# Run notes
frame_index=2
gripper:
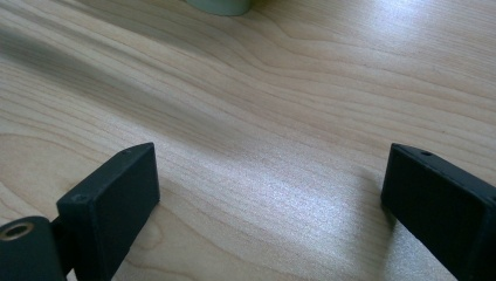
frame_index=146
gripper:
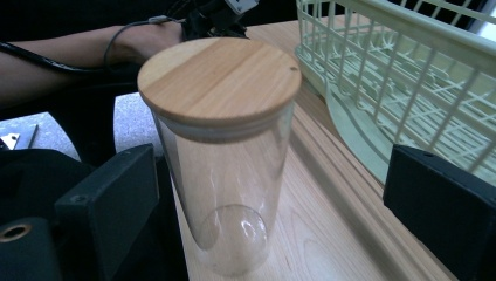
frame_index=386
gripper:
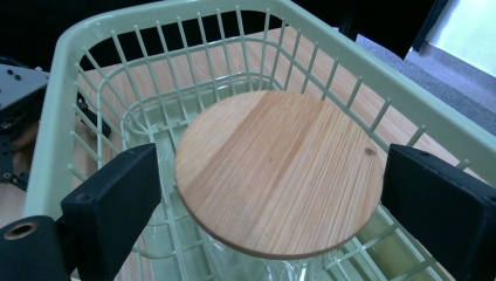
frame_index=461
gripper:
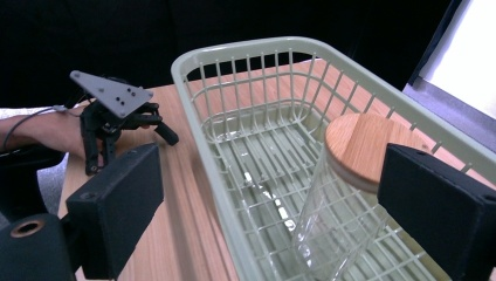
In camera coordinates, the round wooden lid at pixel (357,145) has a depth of 16.3 cm.
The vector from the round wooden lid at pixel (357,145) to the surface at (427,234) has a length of 9.4 cm.
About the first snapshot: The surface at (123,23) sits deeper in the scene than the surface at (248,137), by 3.5 cm.
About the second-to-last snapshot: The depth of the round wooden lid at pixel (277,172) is 8.0 cm.
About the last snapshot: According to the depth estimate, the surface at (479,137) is 138.1 cm from the camera.
